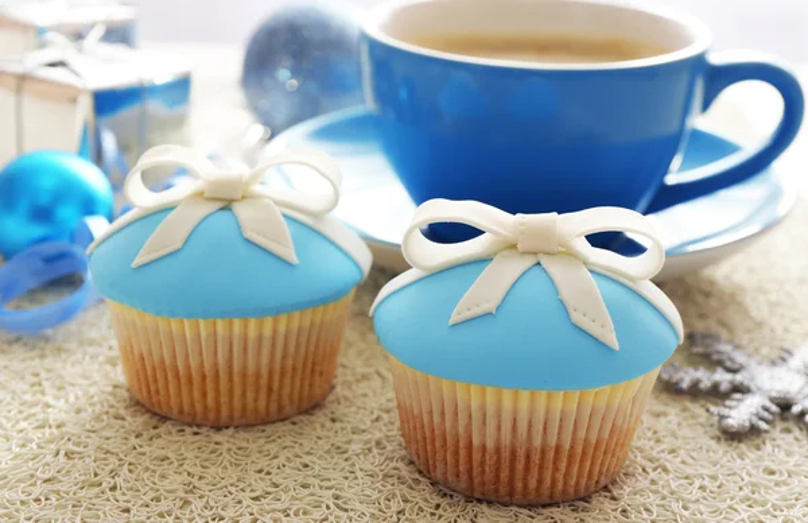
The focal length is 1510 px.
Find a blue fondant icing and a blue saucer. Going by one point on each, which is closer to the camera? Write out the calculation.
Blue fondant icing: at (520, 333), depth ≈ 32.6 cm
Blue saucer: at (676, 225), depth ≈ 44.1 cm
Depths: 32.6 < 44.1
Closer to the camera: blue fondant icing
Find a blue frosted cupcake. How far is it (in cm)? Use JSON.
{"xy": [523, 351], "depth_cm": 32.5}
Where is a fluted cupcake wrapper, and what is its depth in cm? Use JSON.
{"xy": [519, 434], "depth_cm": 33.7}
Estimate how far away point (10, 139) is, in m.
0.495
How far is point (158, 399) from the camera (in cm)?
37.4
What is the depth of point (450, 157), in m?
0.410
